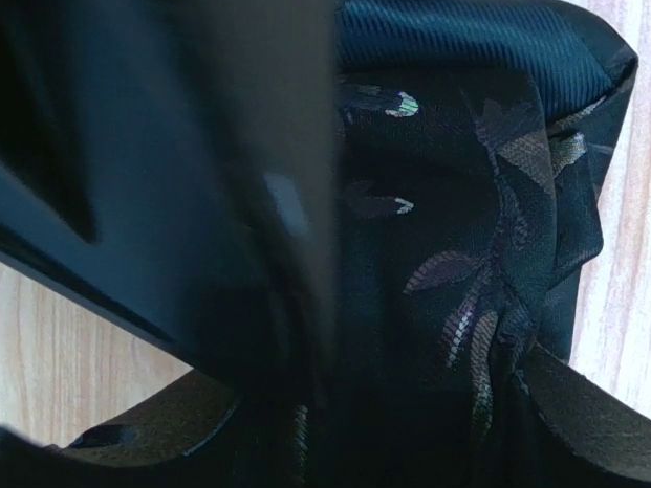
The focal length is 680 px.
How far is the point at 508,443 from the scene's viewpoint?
3.61 inches

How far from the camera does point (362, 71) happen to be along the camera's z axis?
0.407 ft

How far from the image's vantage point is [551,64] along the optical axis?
0.416 ft

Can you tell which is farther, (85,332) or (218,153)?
(85,332)

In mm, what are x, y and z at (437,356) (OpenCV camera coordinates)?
(15, 15, 92)

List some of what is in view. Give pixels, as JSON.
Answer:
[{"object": "rolled tie", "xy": [470, 201]}]

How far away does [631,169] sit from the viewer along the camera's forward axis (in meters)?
0.151

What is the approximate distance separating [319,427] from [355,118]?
0.158ft

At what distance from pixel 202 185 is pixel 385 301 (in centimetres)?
3.9

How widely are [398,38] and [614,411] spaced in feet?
0.254

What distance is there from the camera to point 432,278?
0.309 ft

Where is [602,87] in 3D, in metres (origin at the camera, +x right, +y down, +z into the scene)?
(0.057, -0.032, 0.134)

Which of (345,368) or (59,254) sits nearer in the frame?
(59,254)

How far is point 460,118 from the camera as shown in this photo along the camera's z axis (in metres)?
0.108

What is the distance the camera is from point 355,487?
3.96 inches

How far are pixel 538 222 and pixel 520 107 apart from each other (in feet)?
0.069

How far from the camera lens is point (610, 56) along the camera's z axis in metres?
0.136

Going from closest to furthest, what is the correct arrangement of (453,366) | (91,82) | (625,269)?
1. (91,82)
2. (453,366)
3. (625,269)
